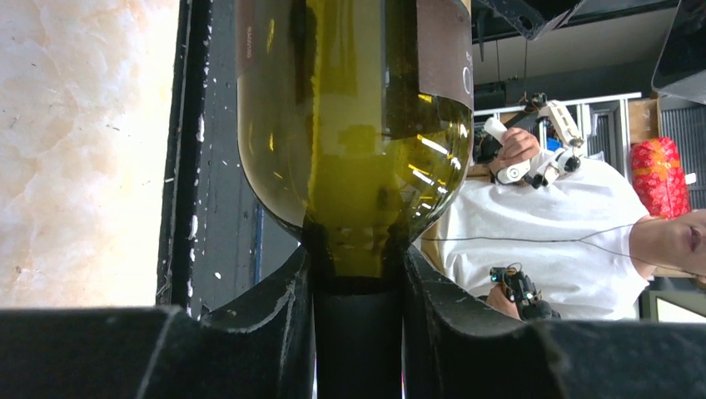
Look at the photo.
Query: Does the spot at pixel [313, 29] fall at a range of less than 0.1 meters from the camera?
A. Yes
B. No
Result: A
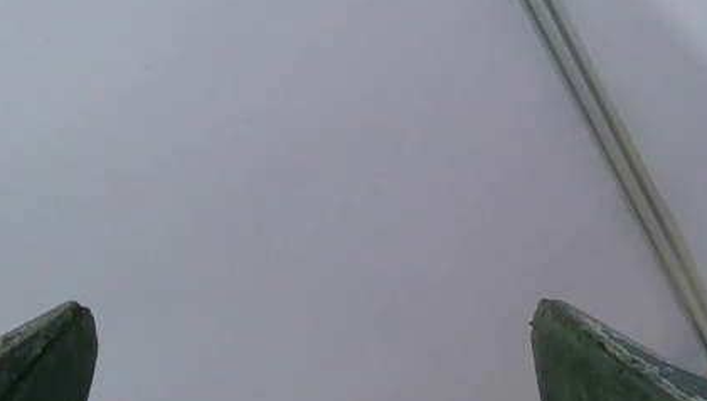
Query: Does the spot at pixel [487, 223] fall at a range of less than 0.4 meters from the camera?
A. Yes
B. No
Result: B
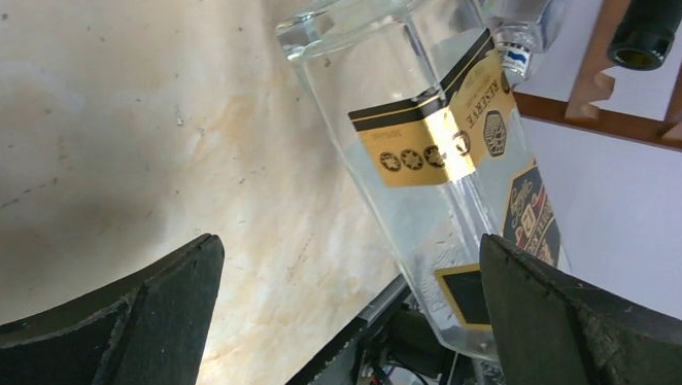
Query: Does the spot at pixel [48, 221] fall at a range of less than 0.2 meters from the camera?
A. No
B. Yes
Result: B
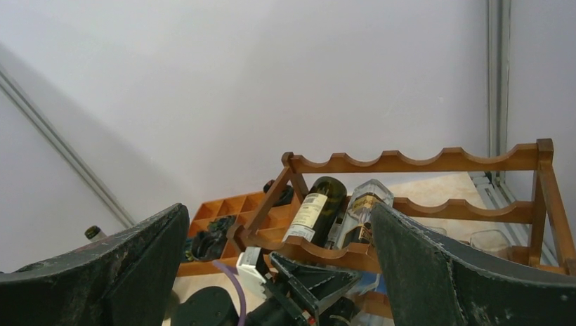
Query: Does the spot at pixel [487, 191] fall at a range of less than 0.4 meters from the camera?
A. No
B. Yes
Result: A
